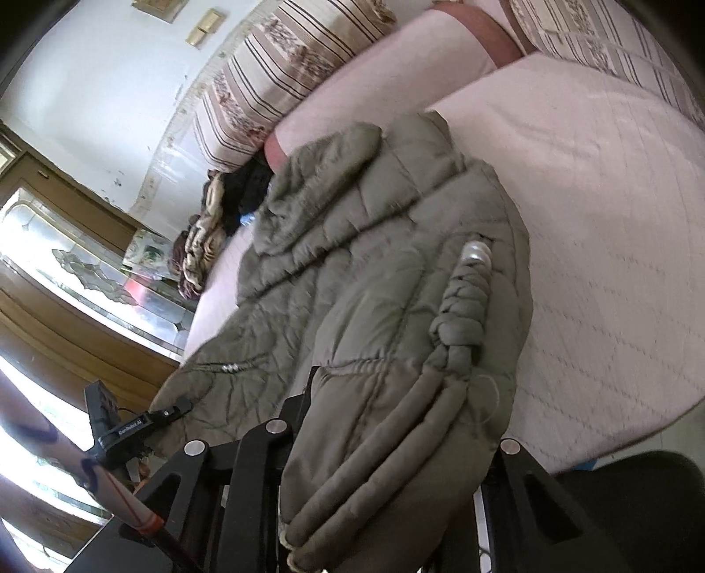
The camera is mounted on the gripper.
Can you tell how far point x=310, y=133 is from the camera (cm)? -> Along the camera's viewing axis, point x=310, y=133 is 63.0 cm out.
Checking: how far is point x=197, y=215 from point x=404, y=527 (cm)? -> The distance of point x=197, y=215 from point x=404, y=527 is about 140.2 cm.
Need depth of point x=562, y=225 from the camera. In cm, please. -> Seen from the camera, point x=562, y=225 lies at a depth of 18.6 cm.
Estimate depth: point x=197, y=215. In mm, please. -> Point x=197, y=215 has a depth from the camera of 1128 mm.
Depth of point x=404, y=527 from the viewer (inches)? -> The z-distance from the camera to point x=404, y=527 is 1.9 in.
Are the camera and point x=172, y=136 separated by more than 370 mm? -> yep
